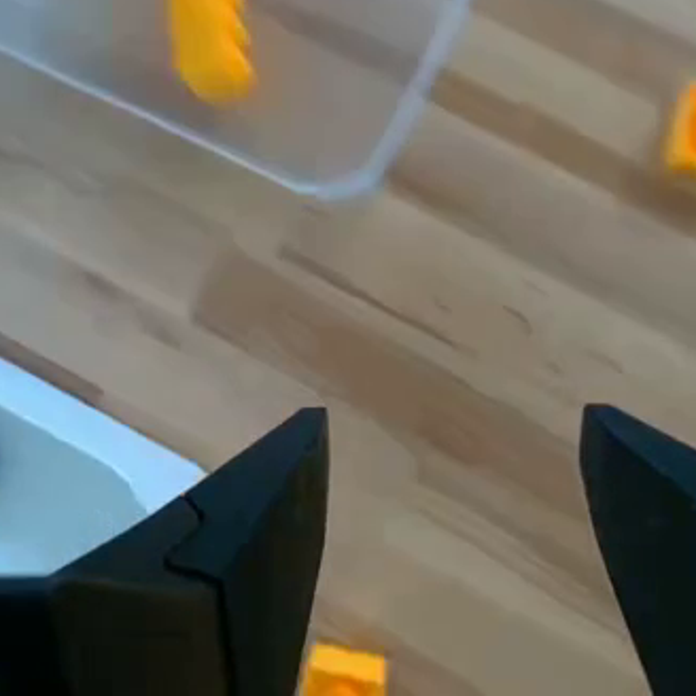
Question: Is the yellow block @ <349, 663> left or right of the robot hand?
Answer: left

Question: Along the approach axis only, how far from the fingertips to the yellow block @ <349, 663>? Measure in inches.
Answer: 4.7

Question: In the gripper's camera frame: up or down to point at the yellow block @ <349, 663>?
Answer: down

